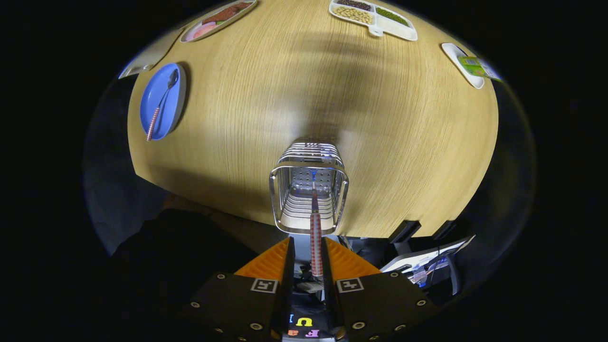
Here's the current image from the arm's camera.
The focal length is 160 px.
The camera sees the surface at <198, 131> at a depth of 223 mm.
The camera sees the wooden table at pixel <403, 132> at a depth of 192 mm.
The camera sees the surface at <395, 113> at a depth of 179 mm.
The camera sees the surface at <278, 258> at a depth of 101 mm.
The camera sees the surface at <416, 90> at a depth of 151 mm.
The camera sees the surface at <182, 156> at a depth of 254 mm.
